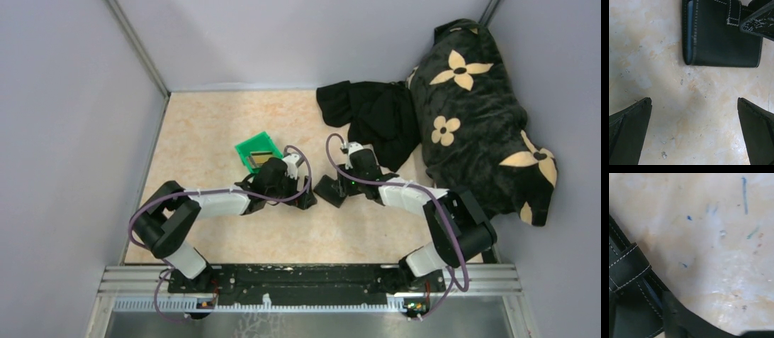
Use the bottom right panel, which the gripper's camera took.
distance camera the surface at (721,313)
A rough figure will do. -> 161 millimeters
What is the depth value of the surface at (640,299)? A rough figure will do. -> 141 millimeters
How far from the surface at (762,192) is the surface at (721,313)? A rough figure will do. -> 89 millimeters
Depth of the surface at (673,211) from the viewer? A rough figure will do. -> 151 millimeters
What's the camera depth reading for the surface at (705,271)? A rough figure will do. -> 157 millimeters
Depth estimate for the surface at (762,192), please. A rough figure will do. -> 151 millimeters
